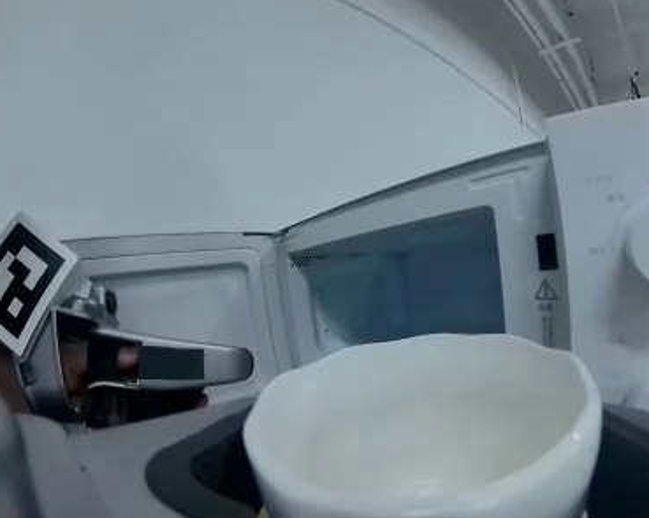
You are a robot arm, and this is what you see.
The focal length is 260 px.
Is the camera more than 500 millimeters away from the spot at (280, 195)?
Yep.
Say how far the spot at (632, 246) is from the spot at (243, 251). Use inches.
About 14.5 inches, straight-line.
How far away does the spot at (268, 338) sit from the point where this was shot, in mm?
Maybe 359 millimeters.
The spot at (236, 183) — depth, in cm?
The depth is 80.7 centimeters.
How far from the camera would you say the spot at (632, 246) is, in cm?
The depth is 5.5 centimeters.
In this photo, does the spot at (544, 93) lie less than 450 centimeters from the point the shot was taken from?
Yep.
